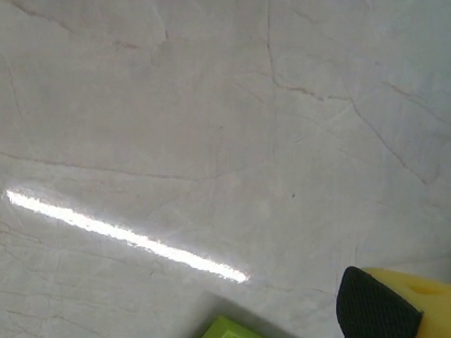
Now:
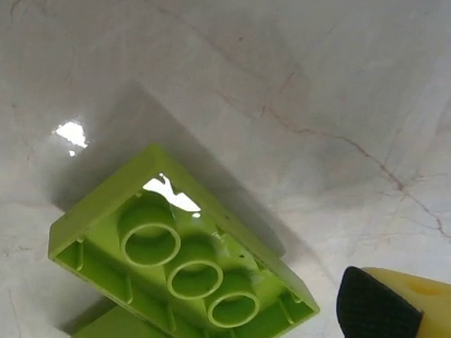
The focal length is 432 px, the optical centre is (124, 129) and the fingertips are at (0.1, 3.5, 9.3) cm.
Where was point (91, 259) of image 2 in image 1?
out of view
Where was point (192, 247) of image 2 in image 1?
out of view
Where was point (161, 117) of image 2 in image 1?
[220, 300]
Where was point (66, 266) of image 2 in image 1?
out of view
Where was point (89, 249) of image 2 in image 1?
out of view
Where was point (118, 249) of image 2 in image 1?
out of view
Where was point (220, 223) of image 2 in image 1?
out of view
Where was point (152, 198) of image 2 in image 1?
out of view
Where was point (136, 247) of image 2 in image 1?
out of view
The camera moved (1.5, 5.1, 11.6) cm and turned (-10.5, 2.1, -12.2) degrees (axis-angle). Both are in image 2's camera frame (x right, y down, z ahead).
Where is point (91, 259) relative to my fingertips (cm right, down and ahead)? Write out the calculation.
Match in image 1: out of view, so can't triangulate
Depth ~ 9.6 cm
Right of the camera = (x - centre x) * depth / focal length = (91 - 124) * 9.6 / 432 = -0.7 cm
Down from the camera = (y - centre y) * depth / focal length = (259 - 129) * 9.6 / 432 = 2.9 cm
From the fingertips = (right, down, depth) - fingertips = (-0.7, 2.9, 9.6) - (0.1, 3.5, 9.3) = (-0.8, -0.6, 0.3) cm
If I closed now, would that point be between the fingertips? maybe
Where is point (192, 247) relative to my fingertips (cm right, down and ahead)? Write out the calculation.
Match in image 1: out of view, so can't triangulate
Depth ~ 9.6 cm
Right of the camera = (x - centre x) * depth / focal length = (192 - 124) * 9.6 / 432 = 1.5 cm
Down from the camera = (y - centre y) * depth / focal length = (247 - 129) * 9.6 / 432 = 2.6 cm
From the fingertips = (right, down, depth) - fingertips = (1.5, 2.6, 9.6) - (0.1, 3.5, 9.3) = (1.4, -0.9, 0.3) cm
If I closed now, would that point be between the fingertips? maybe
